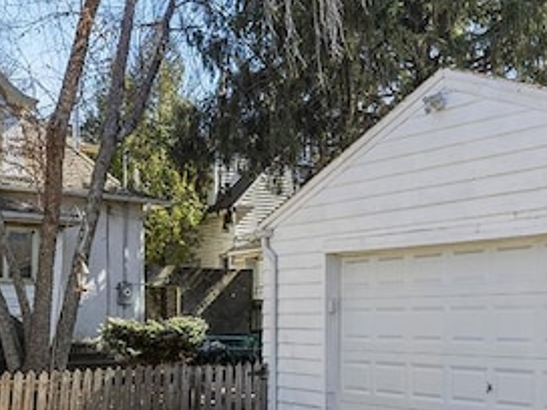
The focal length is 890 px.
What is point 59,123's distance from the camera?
39.0ft

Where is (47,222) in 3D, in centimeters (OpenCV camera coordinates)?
(-288, 24, 1178)

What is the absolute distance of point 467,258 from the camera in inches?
315

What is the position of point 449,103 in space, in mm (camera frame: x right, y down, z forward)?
(1624, -931, 8170)

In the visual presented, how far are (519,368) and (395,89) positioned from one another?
884 cm

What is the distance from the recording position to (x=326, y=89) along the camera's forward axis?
1551cm

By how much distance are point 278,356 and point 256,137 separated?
22.8 feet

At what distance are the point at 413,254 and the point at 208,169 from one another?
29.3 feet

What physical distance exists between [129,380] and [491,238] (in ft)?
15.0

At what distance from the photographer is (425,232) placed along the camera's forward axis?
828cm

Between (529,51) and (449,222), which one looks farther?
(529,51)

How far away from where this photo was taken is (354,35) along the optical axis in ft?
48.6

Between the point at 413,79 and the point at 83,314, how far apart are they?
25.2ft

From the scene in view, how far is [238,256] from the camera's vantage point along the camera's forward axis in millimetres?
23376

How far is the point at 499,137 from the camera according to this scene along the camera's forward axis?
25.0ft

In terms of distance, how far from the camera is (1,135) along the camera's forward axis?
57.7 feet

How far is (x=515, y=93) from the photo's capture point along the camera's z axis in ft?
24.5

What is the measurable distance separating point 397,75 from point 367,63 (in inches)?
22.4

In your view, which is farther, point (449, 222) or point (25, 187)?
point (25, 187)

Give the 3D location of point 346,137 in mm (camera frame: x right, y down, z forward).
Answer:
(1315, -1179, 15830)
